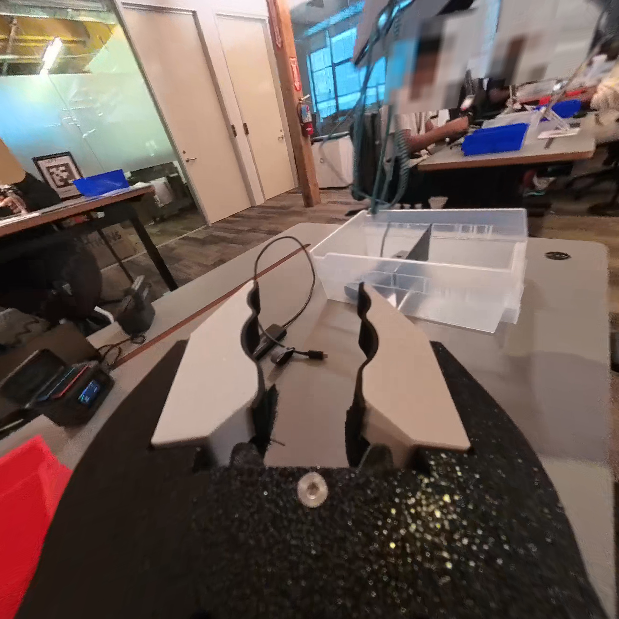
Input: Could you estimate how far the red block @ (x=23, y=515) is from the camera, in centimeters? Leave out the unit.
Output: 22
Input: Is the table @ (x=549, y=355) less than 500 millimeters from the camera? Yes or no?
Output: yes
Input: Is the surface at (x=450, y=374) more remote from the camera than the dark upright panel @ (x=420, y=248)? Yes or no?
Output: no
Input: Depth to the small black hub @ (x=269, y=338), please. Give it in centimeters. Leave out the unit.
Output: 41
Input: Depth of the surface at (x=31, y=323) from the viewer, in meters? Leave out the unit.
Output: 2.26
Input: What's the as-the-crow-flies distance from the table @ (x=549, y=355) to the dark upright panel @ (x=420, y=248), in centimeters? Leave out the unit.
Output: 24
